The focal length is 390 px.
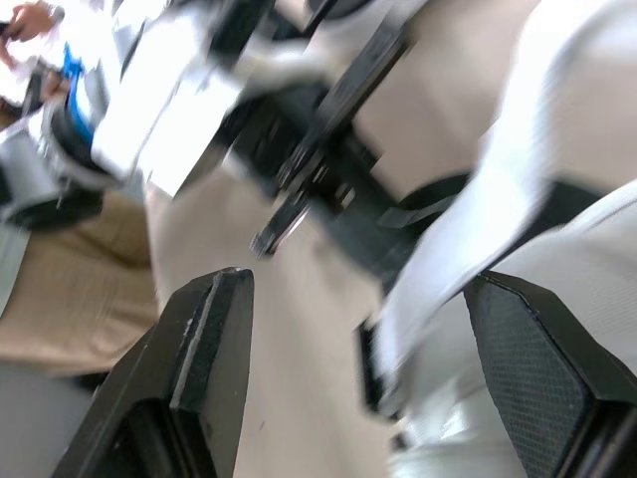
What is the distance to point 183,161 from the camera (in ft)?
0.473

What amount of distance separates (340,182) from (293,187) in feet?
0.062

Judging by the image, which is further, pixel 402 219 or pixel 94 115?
pixel 94 115

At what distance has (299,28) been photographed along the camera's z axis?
17.5 cm

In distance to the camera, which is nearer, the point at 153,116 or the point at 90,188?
the point at 153,116

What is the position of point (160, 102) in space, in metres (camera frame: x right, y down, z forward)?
(-0.055, -0.047, 0.132)

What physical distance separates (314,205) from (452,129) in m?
0.085

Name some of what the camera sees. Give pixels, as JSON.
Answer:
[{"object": "white strap", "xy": [518, 188]}]

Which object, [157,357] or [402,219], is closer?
[157,357]

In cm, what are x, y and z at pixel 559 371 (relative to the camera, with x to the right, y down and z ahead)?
(3.9, 2.2, 6.3)

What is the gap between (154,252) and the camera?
31.9 centimetres

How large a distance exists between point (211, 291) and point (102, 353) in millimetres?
845

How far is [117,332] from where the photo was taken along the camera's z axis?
30.92 inches

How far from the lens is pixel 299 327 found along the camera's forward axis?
21.0 cm

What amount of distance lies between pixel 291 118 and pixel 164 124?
45 millimetres

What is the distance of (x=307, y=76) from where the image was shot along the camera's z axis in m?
0.151

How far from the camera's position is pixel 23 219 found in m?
0.270

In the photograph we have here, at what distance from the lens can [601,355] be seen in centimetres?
6.3
